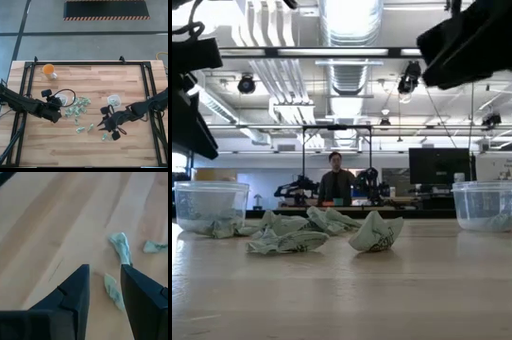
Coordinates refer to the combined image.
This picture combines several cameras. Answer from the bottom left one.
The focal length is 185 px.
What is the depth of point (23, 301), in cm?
20.7
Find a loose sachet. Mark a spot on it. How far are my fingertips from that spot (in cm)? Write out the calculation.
Where the fingertips would meet: at (109, 274), depth ≈ 10.9 cm
Loose sachet: at (112, 292), depth ≈ 22.1 cm
Forward = object depth − fingertip depth = 22.1 − 10.9 = 11.2 cm
Right of the fingertips ≈ 1.5 cm
Down from the fingertips ≈ 4.1 cm
Total distance = √(forward² + right² + down²) = √(11.2² + 1.5² + 4.1²) = 12.0 cm
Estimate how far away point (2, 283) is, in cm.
21.5
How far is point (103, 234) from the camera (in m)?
0.275
